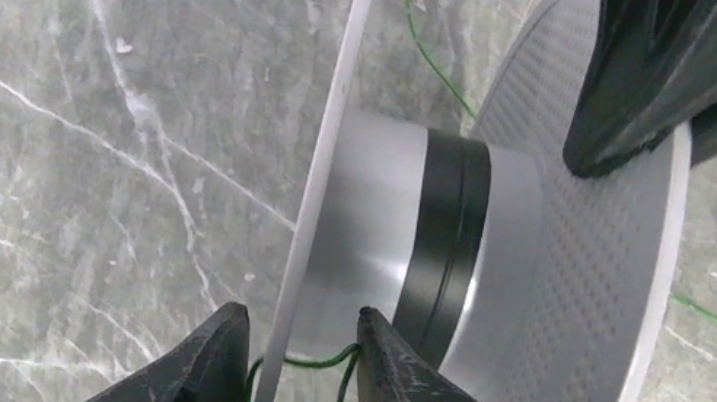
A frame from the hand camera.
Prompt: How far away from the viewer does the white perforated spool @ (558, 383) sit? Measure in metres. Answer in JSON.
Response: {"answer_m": 0.136}

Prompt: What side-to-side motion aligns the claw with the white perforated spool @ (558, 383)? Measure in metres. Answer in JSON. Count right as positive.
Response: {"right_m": 0.056}

